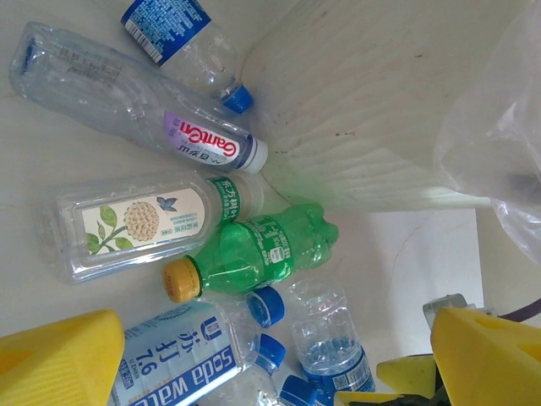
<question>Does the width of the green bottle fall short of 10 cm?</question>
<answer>Yes.</answer>
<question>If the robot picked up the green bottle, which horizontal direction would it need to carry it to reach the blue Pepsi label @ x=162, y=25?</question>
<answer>Left.</answer>
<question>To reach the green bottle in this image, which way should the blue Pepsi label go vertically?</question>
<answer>Down.</answer>
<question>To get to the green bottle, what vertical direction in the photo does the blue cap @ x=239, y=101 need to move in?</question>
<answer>Down.</answer>
